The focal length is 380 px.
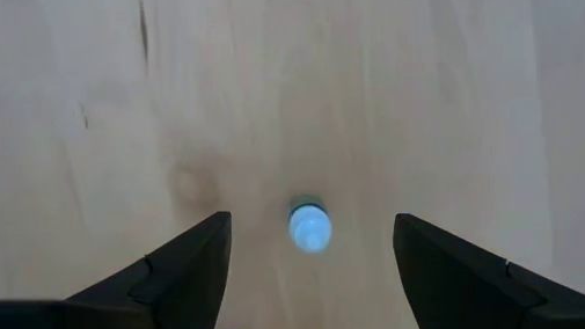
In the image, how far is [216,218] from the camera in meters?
0.100

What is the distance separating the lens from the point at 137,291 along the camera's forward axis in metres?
0.061

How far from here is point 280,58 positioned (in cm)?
18.0

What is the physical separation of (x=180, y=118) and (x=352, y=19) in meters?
0.096

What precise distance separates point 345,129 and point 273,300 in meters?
0.096

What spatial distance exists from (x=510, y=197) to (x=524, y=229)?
19mm

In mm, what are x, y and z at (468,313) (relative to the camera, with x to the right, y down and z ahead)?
(34, 29, 73)

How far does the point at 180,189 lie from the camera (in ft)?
0.613

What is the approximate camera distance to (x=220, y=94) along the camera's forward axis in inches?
7.15

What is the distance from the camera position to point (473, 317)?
0.234 feet

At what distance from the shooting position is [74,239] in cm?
18.9

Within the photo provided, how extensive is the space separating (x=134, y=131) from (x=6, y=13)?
0.084 metres

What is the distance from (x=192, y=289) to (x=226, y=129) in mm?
119

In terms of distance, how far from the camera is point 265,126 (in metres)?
0.184

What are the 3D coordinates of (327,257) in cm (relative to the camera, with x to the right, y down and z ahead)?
(1.7, 4.8, 19.3)

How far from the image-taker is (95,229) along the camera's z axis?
0.188 metres

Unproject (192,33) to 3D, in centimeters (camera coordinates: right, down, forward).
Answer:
(-4.8, -6.3, 17.8)

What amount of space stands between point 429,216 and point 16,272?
216 millimetres
